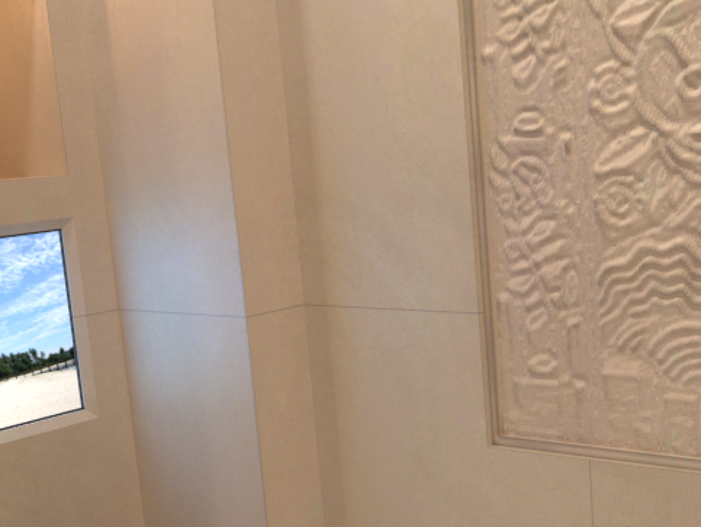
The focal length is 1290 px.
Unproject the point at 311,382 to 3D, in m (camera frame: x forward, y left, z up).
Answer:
(2.54, 0.08, -0.23)

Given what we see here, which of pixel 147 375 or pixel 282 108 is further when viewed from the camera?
pixel 147 375

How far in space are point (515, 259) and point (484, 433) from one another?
1.04 feet

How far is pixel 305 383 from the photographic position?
252cm

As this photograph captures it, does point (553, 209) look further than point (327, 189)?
No

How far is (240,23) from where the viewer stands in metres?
2.39

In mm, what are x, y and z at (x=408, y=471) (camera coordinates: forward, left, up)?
(2392, -107, -388)

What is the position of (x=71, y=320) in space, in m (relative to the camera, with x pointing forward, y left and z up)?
(2.60, 0.54, -0.11)

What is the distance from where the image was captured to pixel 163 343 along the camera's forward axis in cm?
258

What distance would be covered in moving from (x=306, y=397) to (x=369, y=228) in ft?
1.24

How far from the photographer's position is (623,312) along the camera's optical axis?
2.06 metres

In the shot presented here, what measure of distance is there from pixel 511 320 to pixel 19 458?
0.98 metres

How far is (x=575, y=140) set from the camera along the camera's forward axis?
2082 mm

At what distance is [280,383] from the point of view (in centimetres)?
247

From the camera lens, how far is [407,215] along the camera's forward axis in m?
2.31

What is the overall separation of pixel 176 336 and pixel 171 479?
30 centimetres

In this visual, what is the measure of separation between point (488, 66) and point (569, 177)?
0.80ft

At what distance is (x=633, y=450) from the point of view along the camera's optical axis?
6.81 ft

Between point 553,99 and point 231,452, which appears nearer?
point 553,99

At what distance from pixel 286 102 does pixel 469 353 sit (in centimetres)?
60

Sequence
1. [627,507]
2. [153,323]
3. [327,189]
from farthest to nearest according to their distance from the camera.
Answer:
[153,323] → [327,189] → [627,507]

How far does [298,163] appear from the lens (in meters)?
2.48

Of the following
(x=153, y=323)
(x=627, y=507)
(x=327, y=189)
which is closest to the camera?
(x=627, y=507)
